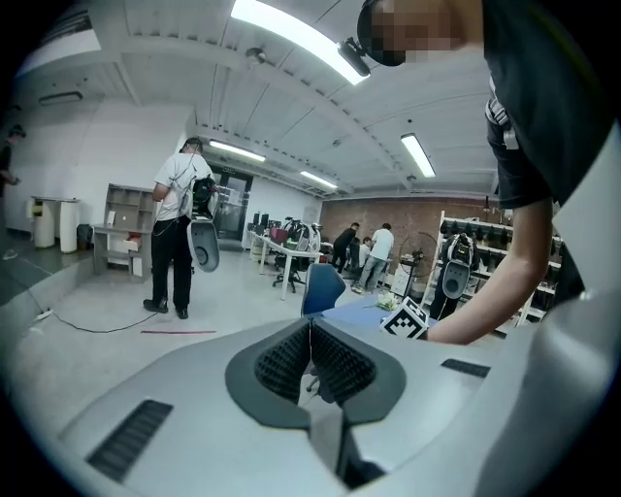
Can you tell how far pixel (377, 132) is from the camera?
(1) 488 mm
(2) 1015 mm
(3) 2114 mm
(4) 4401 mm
3
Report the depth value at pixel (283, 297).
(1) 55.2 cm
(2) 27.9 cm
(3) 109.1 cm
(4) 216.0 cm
4
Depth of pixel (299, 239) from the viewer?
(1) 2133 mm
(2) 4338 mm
1
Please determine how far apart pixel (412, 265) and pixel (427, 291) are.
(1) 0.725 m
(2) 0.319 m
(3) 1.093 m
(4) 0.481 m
1
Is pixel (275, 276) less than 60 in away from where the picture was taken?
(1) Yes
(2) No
2
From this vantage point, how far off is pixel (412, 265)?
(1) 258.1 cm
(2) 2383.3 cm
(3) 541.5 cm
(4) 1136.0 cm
1
